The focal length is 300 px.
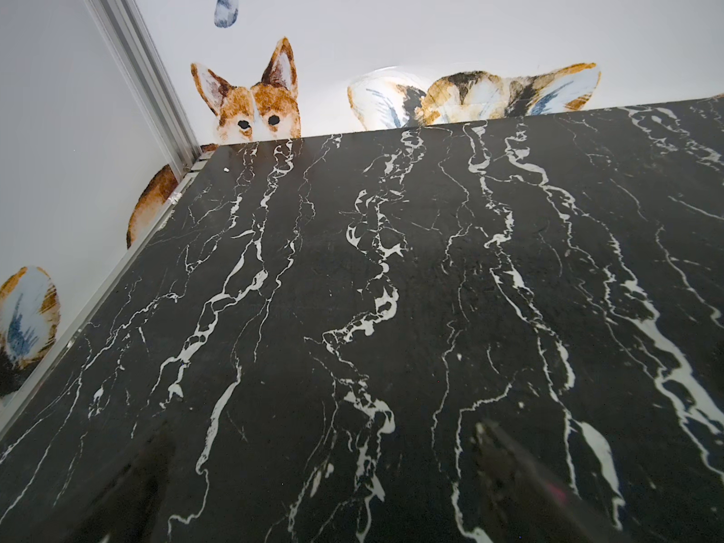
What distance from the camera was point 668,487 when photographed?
14.9 centimetres

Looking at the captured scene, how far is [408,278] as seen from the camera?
23.2 cm

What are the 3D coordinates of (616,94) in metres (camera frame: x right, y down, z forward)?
(0.297, -0.196, 0.395)

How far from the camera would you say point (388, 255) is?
9.76 inches

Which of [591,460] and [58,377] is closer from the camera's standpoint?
[591,460]

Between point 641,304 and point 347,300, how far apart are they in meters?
0.179

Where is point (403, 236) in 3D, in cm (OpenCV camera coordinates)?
(3.3, -2.8, 26.1)

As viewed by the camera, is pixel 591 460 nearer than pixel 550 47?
Yes

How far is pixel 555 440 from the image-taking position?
161mm

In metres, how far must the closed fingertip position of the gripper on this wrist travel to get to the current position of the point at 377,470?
0.076

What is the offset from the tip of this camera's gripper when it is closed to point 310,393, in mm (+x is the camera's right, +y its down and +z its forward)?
(-19, 19, 84)

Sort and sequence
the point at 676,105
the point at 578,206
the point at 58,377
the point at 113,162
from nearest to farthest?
the point at 58,377
the point at 578,206
the point at 113,162
the point at 676,105

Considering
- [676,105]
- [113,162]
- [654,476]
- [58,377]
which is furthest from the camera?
[676,105]

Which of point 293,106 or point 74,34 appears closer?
point 74,34

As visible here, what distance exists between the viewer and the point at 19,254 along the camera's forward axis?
0.231m

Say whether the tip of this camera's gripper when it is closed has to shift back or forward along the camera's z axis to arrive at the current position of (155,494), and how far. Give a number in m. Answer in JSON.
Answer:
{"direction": "back", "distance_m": 0.019}

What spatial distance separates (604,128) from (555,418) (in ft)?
1.005

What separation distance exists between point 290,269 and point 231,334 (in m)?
0.066

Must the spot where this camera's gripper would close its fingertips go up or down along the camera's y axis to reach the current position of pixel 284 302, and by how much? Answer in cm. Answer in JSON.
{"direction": "up", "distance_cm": 2.7}

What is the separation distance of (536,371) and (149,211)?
44.1cm

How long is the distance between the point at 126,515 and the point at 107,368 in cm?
18.3

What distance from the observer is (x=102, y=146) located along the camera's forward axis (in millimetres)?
305

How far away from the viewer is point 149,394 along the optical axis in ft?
0.602

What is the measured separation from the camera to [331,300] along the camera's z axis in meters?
0.223

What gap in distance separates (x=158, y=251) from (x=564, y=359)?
0.331m

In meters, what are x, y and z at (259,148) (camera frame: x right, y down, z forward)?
(-0.141, -0.157, 0.396)

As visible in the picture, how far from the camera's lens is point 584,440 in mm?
161
